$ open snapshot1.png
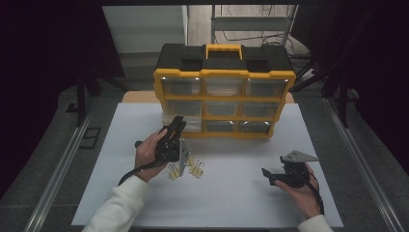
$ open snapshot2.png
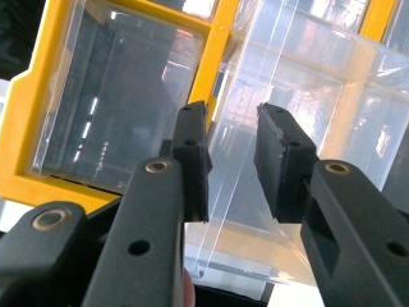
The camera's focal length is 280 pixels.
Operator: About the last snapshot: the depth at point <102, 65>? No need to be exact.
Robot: The depth is 18 centimeters.
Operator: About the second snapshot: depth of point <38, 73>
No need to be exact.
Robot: I'd say 16 centimeters.
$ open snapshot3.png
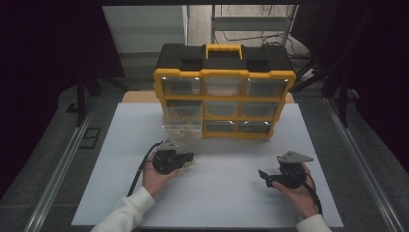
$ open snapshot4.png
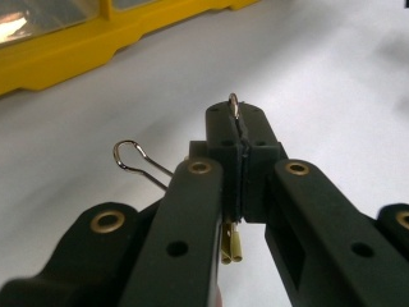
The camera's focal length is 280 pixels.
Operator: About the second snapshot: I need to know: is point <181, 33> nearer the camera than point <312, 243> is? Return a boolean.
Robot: false
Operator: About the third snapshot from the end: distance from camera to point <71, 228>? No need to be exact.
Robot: Estimated at 6 centimeters.
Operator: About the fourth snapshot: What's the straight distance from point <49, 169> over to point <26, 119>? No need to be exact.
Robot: Best guess: 4 centimeters.
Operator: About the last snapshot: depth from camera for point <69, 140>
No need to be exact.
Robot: 16 centimeters.
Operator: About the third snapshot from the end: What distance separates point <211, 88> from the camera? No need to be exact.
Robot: Looks like 17 centimeters.
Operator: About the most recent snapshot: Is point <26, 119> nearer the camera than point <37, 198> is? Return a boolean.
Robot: false
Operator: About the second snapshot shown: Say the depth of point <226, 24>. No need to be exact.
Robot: The depth is 17 centimeters.
